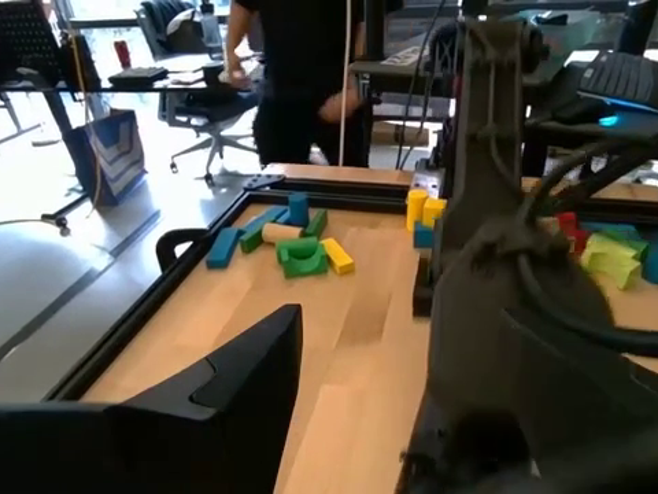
Depth-wise, of the surface at x=18, y=303 and the surface at x=102, y=148, the nearer is the surface at x=18, y=303.
In this image, the depth of the surface at x=135, y=240 is roughly 8.1 ft.
When the surface at x=351, y=271 and the surface at x=21, y=88 are compared by camera distance, the farther is the surface at x=21, y=88.
Of the surface at x=243, y=106 and the surface at x=416, y=95, the camera is closer to the surface at x=416, y=95.
